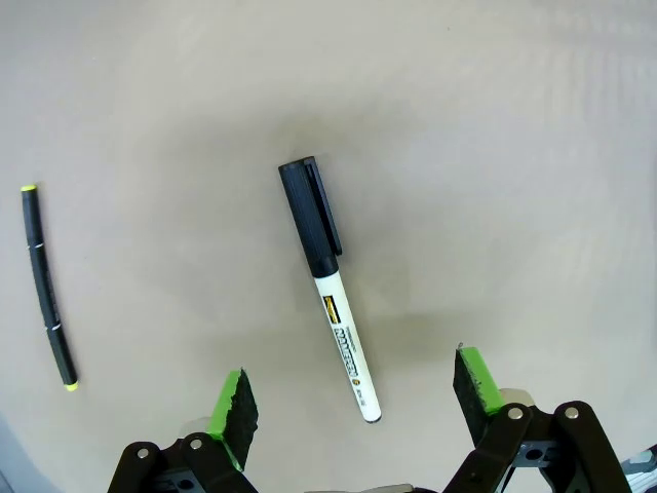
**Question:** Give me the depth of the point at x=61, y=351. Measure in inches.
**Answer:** 7.4

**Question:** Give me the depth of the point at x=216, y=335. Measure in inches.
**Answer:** 7.1

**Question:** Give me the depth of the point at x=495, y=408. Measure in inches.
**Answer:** 3.7

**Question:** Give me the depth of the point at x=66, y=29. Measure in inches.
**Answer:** 5.5

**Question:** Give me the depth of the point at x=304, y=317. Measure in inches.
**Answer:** 6.9

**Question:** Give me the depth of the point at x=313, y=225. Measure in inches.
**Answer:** 6.1

